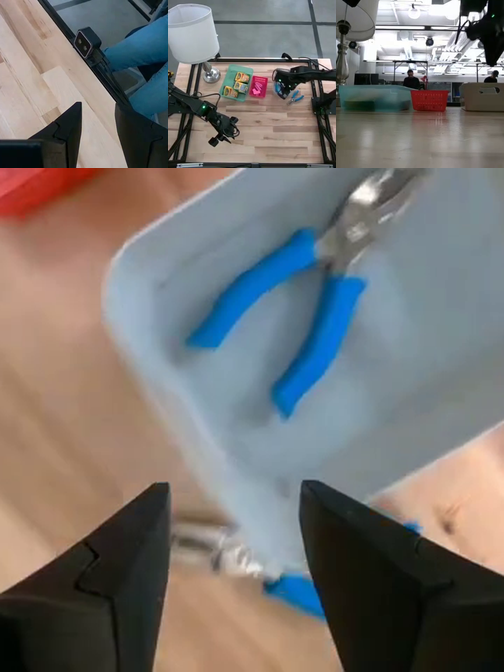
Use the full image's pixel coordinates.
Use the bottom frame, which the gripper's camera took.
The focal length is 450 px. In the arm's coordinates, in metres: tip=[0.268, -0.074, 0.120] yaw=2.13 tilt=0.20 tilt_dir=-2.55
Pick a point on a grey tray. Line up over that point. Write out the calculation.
Grey tray: at (161, 350)
Where the gripper would land: (221, 418)
Error right in the image ≈ -0.031 m
Error up in the image ≈ 0.035 m
Image right, in the arm's axes = (cos(yaw), sin(yaw)) = (cos(2.13), sin(2.13)) = (-0.531, 0.848)
Image up, in the arm's axes = (-sin(yaw), cos(yaw)) = (-0.848, -0.531)
Move = error right × image right + error up × image up = -0.031 × (-0.531, 0.848) + 0.035 × (-0.848, -0.531) = (-0.013, -0.045) m
New position = tip + move = (0.268, -0.074) + (-0.013, -0.045) = (0.255, -0.119) m
Distance to move = √((-0.013)² + (-0.045)²) = 0.047 m
Lined up already (within 0.02 m)? 0.047 ≥ 0.02, so no
